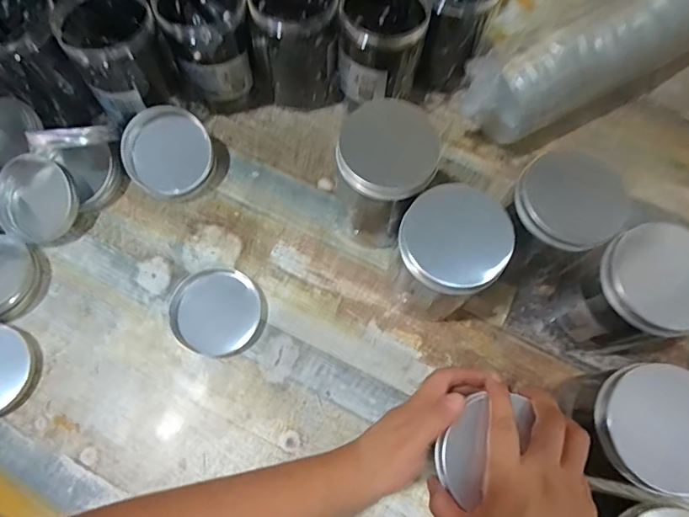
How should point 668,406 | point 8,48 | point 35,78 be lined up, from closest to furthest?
point 668,406, point 8,48, point 35,78

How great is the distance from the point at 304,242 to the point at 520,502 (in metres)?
0.346

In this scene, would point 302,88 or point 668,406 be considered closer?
point 668,406

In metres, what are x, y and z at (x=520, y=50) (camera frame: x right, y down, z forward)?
(0.199, -0.235, 0.540)

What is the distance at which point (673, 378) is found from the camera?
1.290ft

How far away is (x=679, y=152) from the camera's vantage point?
1.997 ft

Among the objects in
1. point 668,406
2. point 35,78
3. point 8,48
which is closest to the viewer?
point 668,406

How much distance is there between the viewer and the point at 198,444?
1.596ft

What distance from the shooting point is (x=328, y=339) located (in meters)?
0.523

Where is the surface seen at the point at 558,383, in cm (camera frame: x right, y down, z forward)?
(22.4, 13.1, 50.2)

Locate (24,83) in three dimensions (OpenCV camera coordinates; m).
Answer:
(-0.352, -0.192, 0.527)

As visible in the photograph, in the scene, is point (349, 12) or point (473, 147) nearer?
point (349, 12)

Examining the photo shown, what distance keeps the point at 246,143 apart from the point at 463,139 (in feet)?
0.902

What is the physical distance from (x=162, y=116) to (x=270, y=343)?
279mm

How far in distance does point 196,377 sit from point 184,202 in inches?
8.12

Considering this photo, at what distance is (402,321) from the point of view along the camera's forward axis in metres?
0.533

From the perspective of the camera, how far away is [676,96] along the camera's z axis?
24.62 inches

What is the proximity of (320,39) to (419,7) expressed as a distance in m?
0.115

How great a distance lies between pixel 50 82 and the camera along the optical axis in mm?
531

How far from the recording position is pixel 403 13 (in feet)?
1.637

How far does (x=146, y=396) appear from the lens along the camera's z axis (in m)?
0.494

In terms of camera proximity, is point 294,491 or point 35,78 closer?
point 294,491

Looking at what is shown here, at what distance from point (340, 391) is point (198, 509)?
0.216 meters
